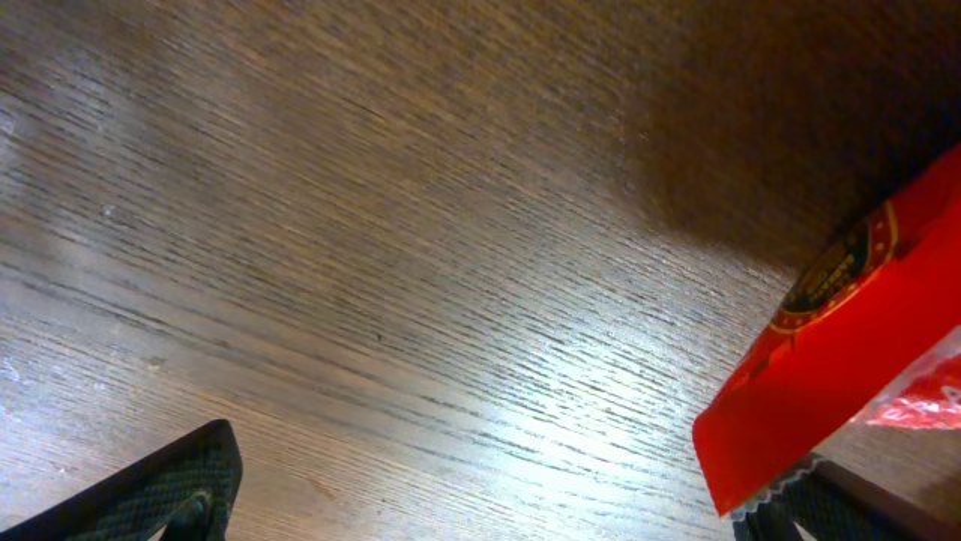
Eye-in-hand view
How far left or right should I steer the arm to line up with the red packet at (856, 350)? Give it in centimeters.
5.6 cm to the right.
